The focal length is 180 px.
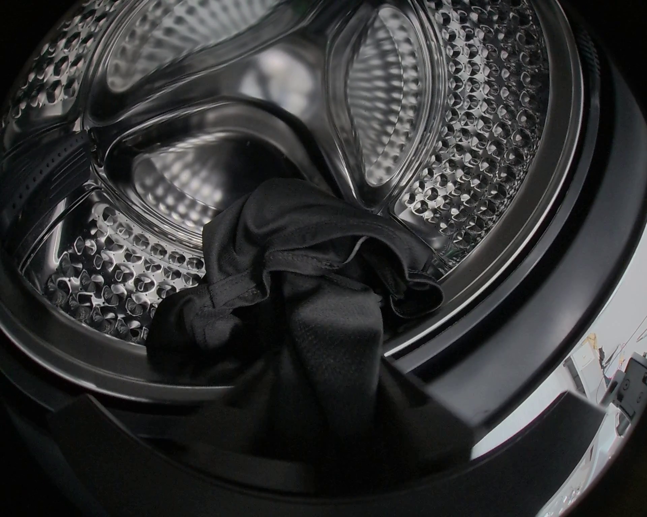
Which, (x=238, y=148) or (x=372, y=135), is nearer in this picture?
(x=238, y=148)

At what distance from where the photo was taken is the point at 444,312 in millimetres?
100

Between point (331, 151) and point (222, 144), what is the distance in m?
0.13

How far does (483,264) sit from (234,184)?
0.28 meters

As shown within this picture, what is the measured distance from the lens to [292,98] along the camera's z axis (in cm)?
14.1

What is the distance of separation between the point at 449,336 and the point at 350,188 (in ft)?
0.77

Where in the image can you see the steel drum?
(471, 134)

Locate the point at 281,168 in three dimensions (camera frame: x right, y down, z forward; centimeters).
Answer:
(-5.2, -11.4, 20.6)

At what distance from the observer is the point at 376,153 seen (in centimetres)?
24.3

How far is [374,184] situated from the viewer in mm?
278

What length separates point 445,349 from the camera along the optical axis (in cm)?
8.9

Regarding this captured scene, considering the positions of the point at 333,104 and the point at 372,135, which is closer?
the point at 333,104

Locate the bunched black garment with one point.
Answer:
(303,317)

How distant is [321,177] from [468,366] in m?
0.25

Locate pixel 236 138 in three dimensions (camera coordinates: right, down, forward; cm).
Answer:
(-9.8, -13.6, 16.2)

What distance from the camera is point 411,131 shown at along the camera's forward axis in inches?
8.81

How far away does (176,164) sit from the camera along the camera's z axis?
0.16 m

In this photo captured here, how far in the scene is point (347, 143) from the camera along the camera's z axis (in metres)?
0.20

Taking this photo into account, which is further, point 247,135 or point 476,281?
point 247,135
